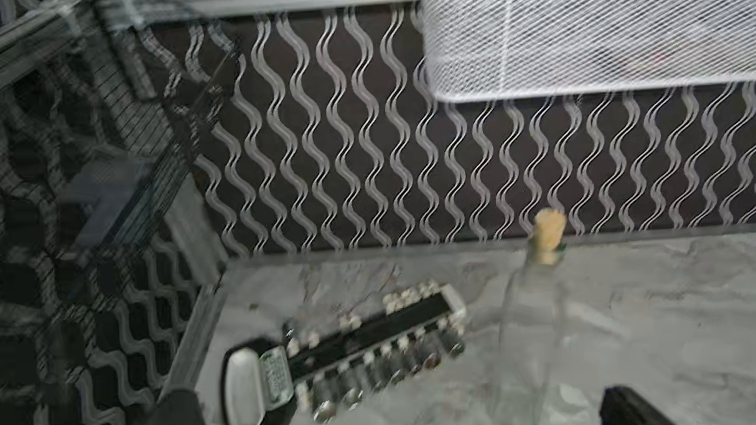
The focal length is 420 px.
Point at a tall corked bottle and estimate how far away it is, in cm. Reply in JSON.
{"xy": [535, 298], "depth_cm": 35.4}
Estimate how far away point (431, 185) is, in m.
0.654
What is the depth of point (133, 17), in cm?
46.2
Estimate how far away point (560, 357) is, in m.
0.529
